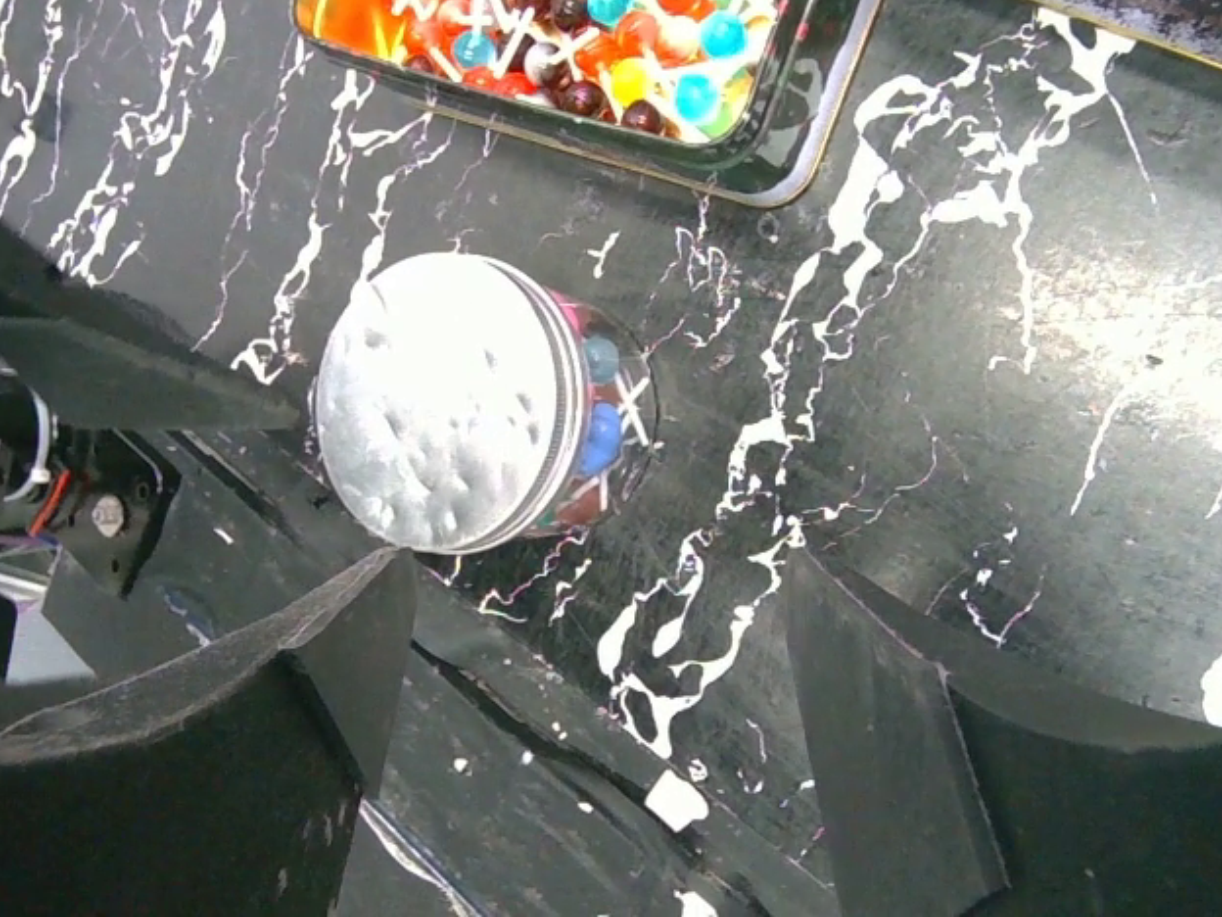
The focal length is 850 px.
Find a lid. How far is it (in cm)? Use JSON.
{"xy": [443, 404], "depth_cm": 22.9}
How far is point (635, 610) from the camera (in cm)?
27.8
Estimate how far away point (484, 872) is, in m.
0.307
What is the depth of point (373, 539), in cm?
33.8
